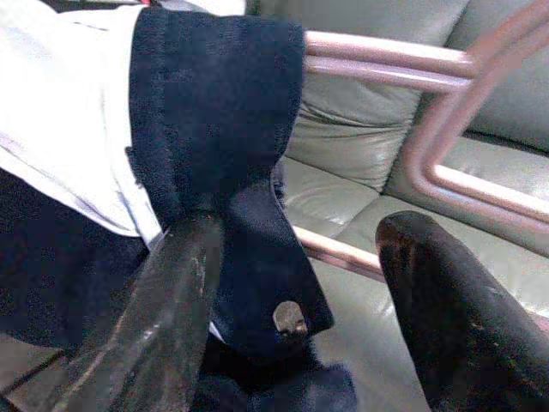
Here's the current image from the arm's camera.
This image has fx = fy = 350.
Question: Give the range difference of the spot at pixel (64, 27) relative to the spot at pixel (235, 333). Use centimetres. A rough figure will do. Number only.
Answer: -3

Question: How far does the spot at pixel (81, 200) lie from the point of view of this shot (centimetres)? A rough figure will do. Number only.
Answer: 10

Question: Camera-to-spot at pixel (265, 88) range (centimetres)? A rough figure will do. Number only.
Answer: 9

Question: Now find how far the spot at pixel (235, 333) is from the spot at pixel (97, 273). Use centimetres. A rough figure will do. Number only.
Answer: 5

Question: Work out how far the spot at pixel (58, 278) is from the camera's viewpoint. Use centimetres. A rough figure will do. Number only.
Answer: 11

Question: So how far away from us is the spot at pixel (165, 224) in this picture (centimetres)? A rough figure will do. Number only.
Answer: 10

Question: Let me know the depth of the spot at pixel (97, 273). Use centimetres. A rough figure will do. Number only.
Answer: 11

